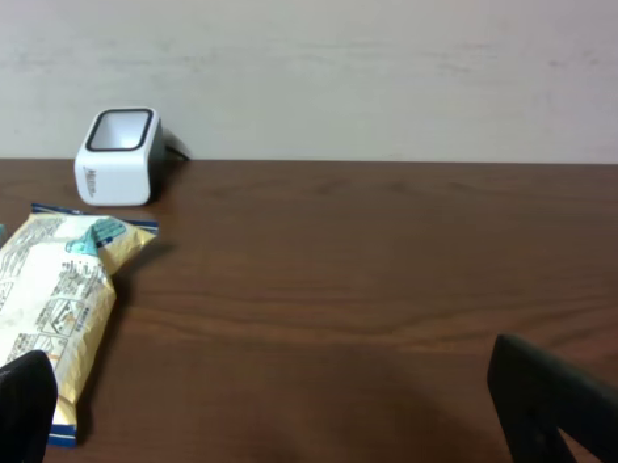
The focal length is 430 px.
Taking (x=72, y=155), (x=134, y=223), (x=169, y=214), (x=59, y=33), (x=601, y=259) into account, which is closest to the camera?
(x=134, y=223)

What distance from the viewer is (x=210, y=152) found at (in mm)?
613

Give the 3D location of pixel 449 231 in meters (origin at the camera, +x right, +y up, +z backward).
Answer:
(0.144, 0.000, -0.461)

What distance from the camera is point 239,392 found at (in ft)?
0.929

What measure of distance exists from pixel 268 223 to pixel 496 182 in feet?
0.980

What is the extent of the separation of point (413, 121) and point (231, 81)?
24.9cm

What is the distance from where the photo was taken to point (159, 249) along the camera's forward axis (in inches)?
16.56

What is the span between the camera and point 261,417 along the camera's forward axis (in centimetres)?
26.8

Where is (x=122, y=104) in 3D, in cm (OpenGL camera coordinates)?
(-26.3, 18.0, -57.2)

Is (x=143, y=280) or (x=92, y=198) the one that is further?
(x=92, y=198)

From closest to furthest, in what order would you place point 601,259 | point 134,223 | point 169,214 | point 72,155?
1. point 134,223
2. point 601,259
3. point 169,214
4. point 72,155

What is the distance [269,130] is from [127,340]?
367mm

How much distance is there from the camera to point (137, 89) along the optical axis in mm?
561

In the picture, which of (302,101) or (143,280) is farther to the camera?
(302,101)

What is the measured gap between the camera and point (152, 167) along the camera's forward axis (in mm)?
497

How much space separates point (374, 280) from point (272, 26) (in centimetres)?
33.9

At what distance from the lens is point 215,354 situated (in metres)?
0.310

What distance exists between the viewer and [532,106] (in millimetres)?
573

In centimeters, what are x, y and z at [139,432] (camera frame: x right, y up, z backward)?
(-10.5, -12.5, -25.5)

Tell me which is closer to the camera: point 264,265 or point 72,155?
point 264,265

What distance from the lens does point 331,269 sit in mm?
401

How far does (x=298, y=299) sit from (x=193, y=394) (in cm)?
11.9

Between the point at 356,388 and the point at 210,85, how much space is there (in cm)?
43.5
